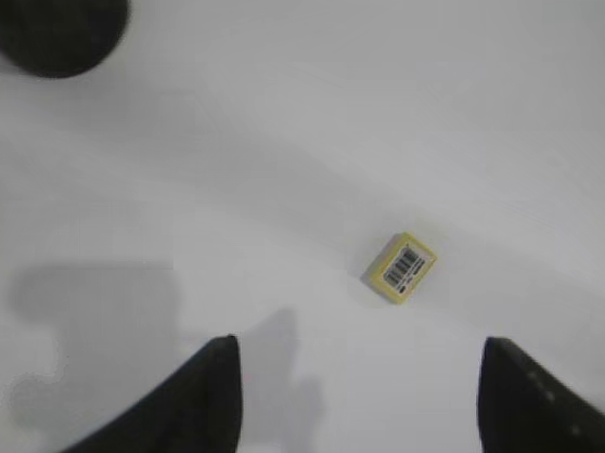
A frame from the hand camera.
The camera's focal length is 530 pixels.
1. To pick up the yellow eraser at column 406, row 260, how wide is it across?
approx. 0.032 m
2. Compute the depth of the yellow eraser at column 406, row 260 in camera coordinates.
approx. 0.264 m
